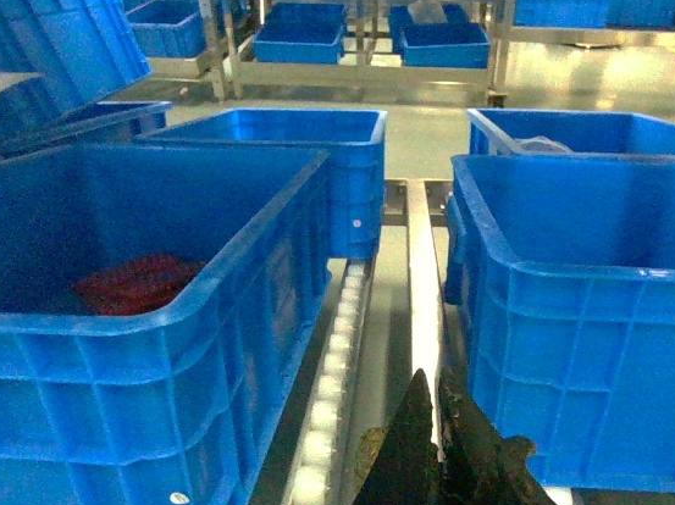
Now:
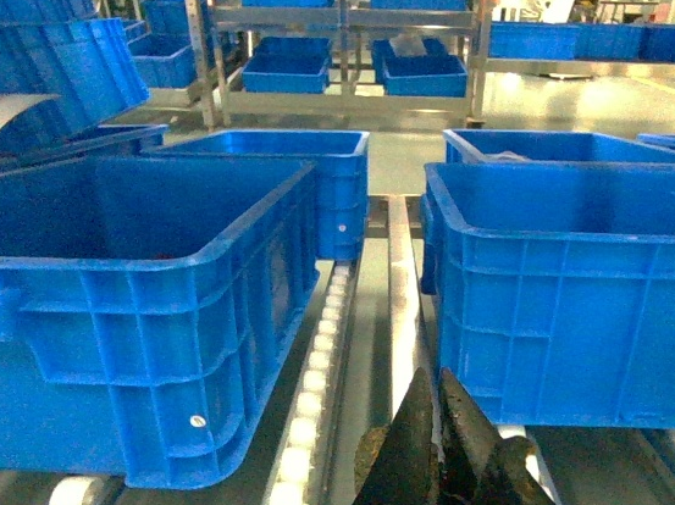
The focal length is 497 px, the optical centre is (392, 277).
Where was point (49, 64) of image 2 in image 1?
[34, 37]
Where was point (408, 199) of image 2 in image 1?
[427, 184]
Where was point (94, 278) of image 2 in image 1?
[38, 341]
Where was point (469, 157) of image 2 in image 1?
[498, 144]
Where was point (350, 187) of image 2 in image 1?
[367, 178]
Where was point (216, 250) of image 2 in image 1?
[196, 298]
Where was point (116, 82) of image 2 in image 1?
[112, 56]
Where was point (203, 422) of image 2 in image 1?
[185, 499]
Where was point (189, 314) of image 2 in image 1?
[162, 382]
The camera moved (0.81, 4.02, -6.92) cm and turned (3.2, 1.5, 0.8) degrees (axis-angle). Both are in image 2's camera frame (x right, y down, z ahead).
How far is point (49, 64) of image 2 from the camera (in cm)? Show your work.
Same point in image 1: (34, 37)
Lens distortion: small
Without the rotation = (34, 37) rotated by (-3.2, -1.5, -0.8) degrees = (20, 71)
Disparity in x = 20 - 49 = -29 px
Pixels from centre = 20 - 392 = -372 px
Depth = (focal length * move right - pixels from centre * move ahead) / disparity = (497 * 0.81 - (-372) * (-6.92)) / (-29) = (402.57 - 2574.24) / (-29) = -2171.67 / (-29) = 74.9 cm
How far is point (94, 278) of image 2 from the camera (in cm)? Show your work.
Same point in image 1: (38, 341)
Lens distortion: small
Without the rotation = (38, 341) rotated by (-3.2, -1.5, -0.8) degrees = (16, 376)
Disparity in y = 376 - 278 = 98 px
Pixels from centre = 376 - 277 = 99 px
Depth = (focal length * move down - pixels from centre * move ahead) / disparity = (497 * 4.02 - 99 * (-6.92)) / 98 = (1997.94 - (-685.08)) / 98 = 2683.02 / 98 = 27.4 cm
